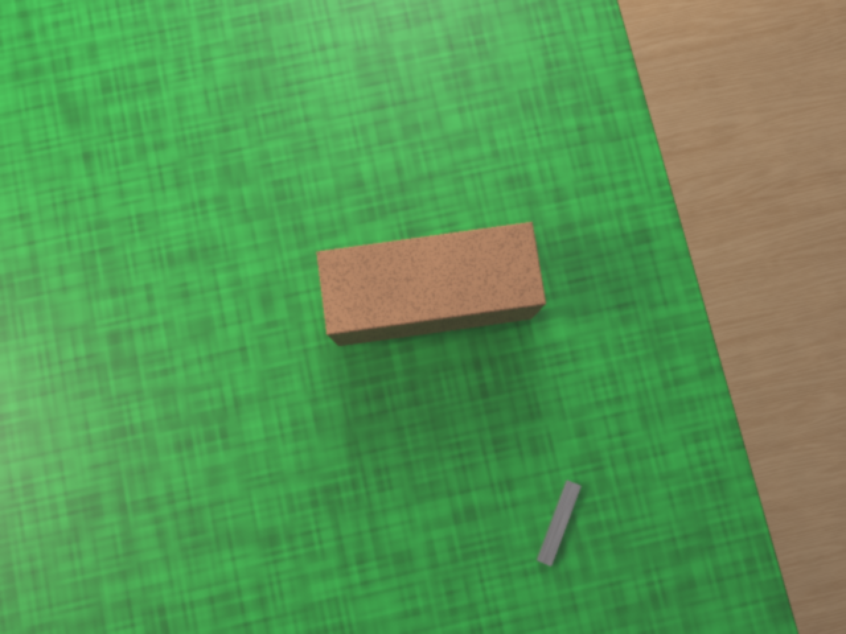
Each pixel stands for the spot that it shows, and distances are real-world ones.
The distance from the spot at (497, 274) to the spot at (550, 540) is 20.3 cm.
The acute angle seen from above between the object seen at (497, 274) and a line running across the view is 8°.
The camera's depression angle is 82°.
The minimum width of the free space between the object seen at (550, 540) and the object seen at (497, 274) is 12.4 cm.
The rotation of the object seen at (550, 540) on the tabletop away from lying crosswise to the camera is 68°.
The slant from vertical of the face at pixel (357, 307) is 90°.
